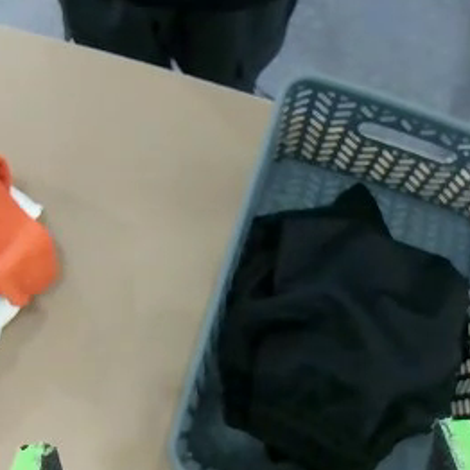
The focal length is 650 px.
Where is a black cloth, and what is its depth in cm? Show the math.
Location: (343, 320)
Edge pixels: (227, 305), (460, 363)
Span in pixels = √((460 - 227)² + (363 - 305)²) = 240 px
Real span ≈ 16.3 cm
Distance = focal length × real span / span in pixels = 650 × 16.3 / 240 = 44.1 cm
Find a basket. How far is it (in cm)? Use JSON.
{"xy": [460, 194], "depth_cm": 55.7}
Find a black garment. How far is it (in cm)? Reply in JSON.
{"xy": [225, 49], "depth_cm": 83.5}
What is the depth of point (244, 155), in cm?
57.6
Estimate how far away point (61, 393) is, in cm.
50.1
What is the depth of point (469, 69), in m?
1.69
